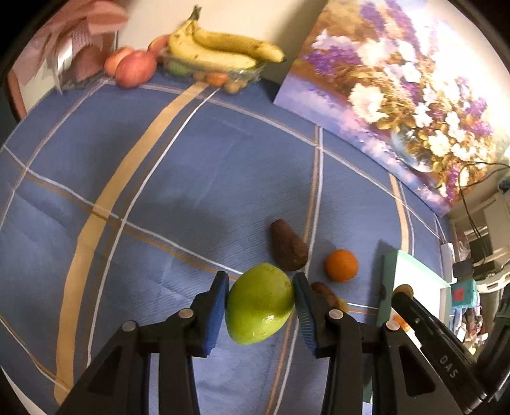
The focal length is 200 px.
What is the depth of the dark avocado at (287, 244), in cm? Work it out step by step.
True span ≈ 3.6 cm
Edges: (273, 259), (298, 234)
Apparent span = sqrt((298 - 273)^2 + (259 - 234)^2) = 35 px
Distance = focal length * true span / apparent span = 200 * 3.6 / 35 = 20.6 cm
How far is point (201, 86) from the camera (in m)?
0.271
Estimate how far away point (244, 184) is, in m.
0.222
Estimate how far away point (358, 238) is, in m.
0.251
